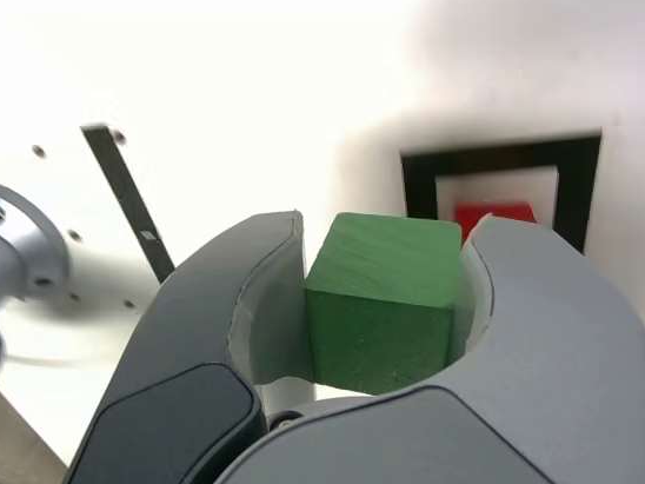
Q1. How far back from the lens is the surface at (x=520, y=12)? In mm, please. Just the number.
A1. 206

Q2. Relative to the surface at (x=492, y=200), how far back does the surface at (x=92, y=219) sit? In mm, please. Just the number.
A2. 62

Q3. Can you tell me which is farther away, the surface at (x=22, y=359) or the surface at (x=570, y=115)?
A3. surface at (x=22, y=359)

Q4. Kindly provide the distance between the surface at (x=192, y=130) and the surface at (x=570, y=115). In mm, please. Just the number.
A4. 200

